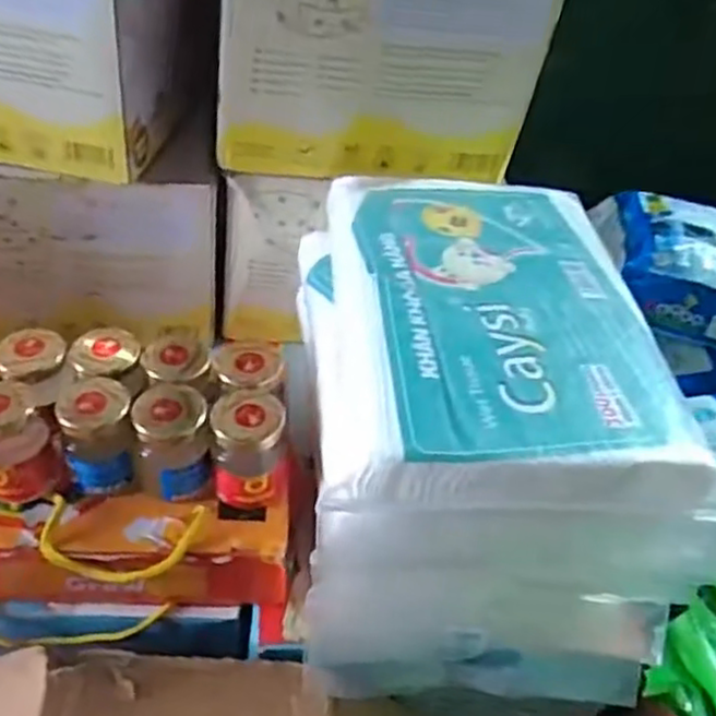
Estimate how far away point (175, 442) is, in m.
0.498
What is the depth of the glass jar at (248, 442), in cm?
52.1
